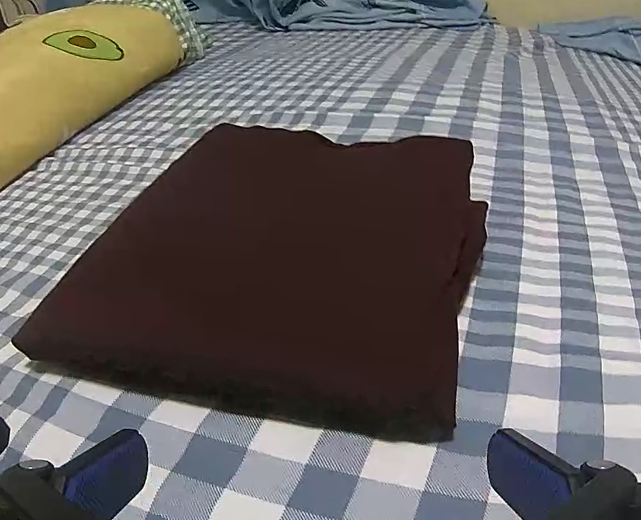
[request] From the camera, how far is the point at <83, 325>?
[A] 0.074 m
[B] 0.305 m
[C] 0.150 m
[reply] [B]
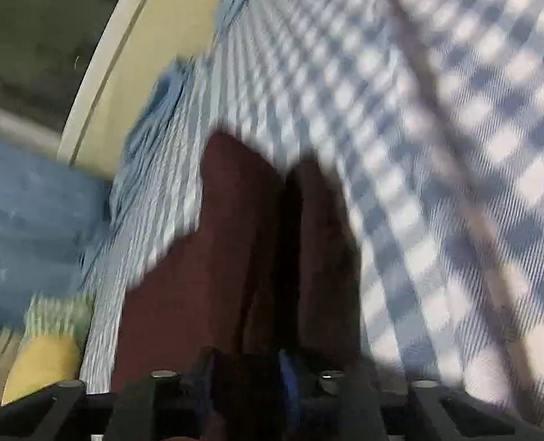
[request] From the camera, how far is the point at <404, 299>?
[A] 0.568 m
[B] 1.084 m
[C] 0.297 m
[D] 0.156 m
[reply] [D]
